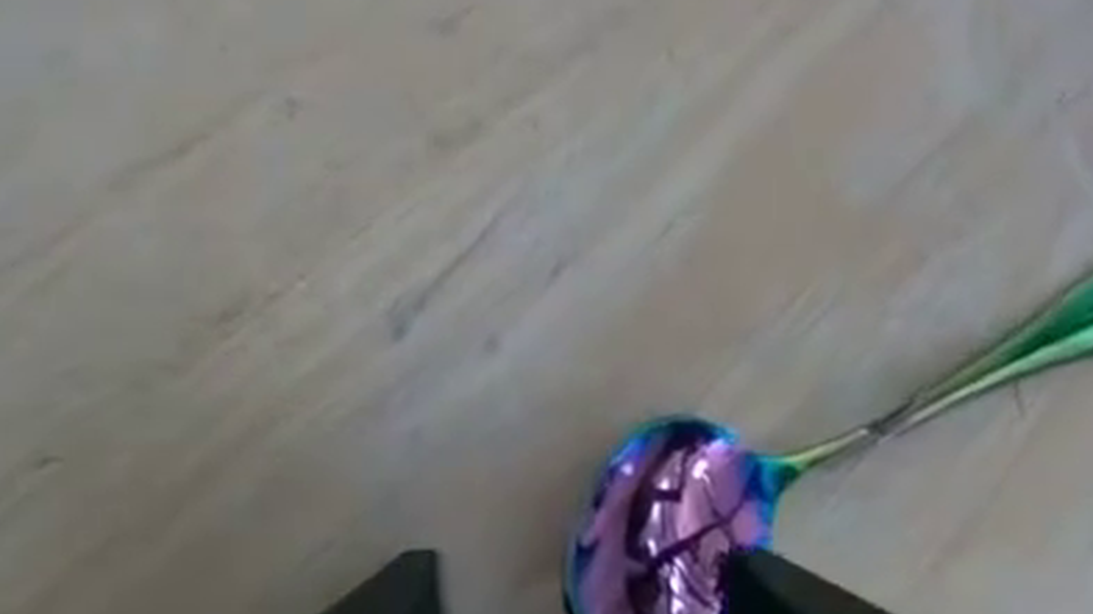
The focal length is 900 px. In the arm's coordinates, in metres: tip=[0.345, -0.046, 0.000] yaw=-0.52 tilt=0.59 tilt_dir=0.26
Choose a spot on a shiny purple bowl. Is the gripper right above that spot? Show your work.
Shiny purple bowl: at (654, 548)
Going straight down, the gripper lands at: (574, 577)
Gap right in the picture: about 0.003 m
Gap up in the picture: about 0.004 m
Picture right, in the arm's axes = (cos(yaw), sin(yaw)) = (cos(-0.52), sin(-0.52)) = (0.868, -0.497)
Picture up, in the arm's axes = (-sin(yaw), cos(yaw)) = (0.497, 0.868)
Move = gap right * picture right + gap up * picture up = 0.003 * (0.868, -0.497) + 0.004 * (0.497, 0.868) = (0.005, 0.002) m
Goal = tip + move = (0.345, -0.046) + (0.005, 0.002) = (0.350, -0.044) m
Length of the move = sqrt(0.005^2 + 0.002^2) = 0.005 m
Lined up (within 0.02 m)? 0.005 < 0.02, so yes
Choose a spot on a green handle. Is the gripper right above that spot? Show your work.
Green handle: at (1013, 365)
Going straight down, the gripper lands at: (574, 577)
Gap right in the picture: about 0.082 m
Gap up in the picture: about 0.028 m
Picture right, in the arm's axes = (cos(yaw), sin(yaw)) = (cos(-0.52), sin(-0.52)) = (0.868, -0.497)
Picture up, in the arm's axes = (-sin(yaw), cos(yaw)) = (0.497, 0.868)
Move = gap right * picture right + gap up * picture up = 0.082 * (0.868, -0.497) + 0.028 * (0.497, 0.868) = (0.085, -0.016) m
Goal = tip + move = (0.345, -0.046) + (0.085, -0.016) = (0.430, -0.062) m
Length of the move = sqrt(0.085^2 + (-0.016)^2) = 0.086 m
Lined up (within 0.02 m)? 0.086 >= 0.02, so no
